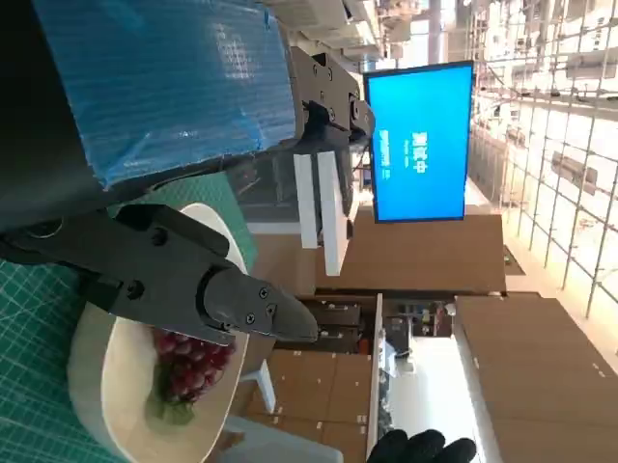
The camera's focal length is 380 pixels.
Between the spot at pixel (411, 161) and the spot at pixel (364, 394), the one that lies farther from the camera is the spot at pixel (364, 394).
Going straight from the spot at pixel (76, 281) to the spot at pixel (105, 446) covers 0.12 m.
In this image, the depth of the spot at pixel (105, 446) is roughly 0.26 m.
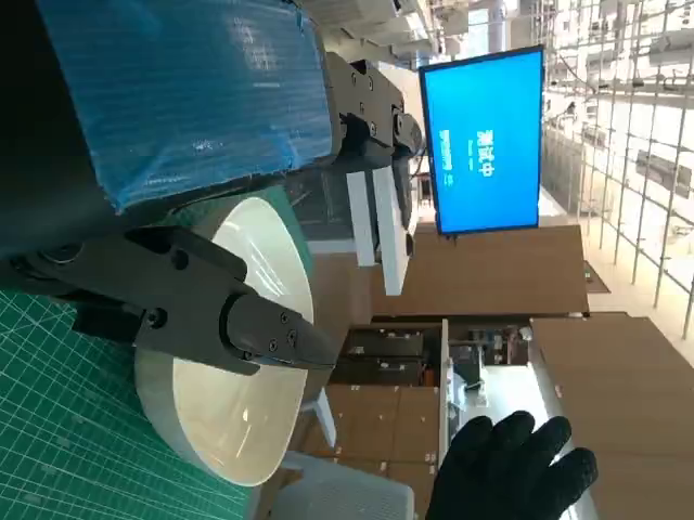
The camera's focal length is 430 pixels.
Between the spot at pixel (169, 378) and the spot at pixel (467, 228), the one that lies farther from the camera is the spot at pixel (467, 228).
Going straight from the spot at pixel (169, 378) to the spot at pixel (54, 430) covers 0.06 m.
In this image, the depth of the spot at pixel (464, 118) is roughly 1.31 m.
